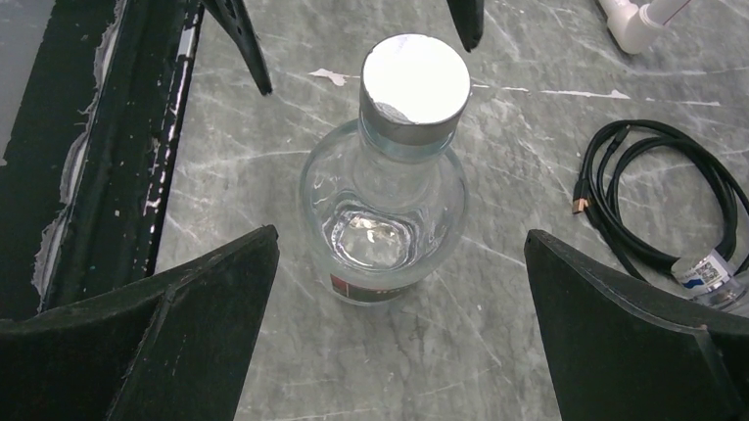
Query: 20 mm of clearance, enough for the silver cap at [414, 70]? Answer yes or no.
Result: no
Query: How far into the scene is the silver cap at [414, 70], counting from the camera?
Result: around 12.6 cm
